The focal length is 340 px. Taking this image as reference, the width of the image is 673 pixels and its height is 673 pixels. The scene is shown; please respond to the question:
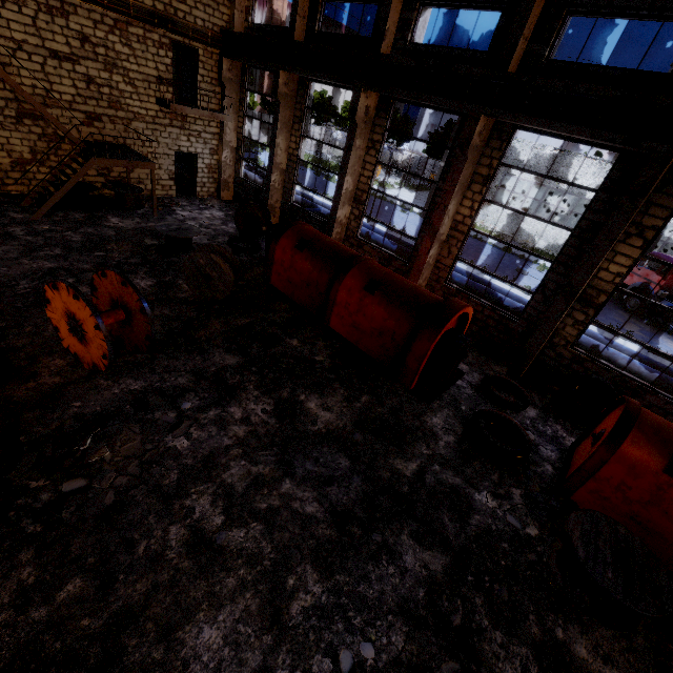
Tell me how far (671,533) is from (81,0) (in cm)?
2254

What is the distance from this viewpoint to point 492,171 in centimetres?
1048

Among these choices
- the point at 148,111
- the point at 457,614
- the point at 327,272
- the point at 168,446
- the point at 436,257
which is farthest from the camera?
the point at 148,111

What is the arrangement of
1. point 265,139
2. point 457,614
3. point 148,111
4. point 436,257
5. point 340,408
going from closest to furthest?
point 457,614, point 340,408, point 436,257, point 148,111, point 265,139

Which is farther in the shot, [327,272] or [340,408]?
[327,272]

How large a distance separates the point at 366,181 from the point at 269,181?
17.4 feet

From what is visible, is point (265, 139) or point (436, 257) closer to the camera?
point (436, 257)

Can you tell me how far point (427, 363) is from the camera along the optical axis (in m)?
9.26

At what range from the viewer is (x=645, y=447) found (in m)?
6.20

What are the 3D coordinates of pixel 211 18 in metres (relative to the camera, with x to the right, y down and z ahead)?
(-5.58, -14.24, 15.06)

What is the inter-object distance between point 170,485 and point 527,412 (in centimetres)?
915

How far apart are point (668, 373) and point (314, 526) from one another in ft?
46.4

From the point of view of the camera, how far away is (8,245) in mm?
10211

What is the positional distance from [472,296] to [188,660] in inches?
457

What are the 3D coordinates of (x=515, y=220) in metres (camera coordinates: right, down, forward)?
(16.61, -10.76, 31.17)

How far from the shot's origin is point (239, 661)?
4012 mm

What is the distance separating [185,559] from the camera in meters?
4.68

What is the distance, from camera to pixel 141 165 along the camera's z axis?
44.3ft

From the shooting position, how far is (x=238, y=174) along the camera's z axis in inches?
747

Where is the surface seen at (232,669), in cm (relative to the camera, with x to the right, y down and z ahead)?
(-122, 391, 395)

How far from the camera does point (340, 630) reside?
4.46 metres

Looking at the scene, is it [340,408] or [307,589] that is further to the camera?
[340,408]

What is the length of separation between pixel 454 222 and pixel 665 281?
16.9 meters
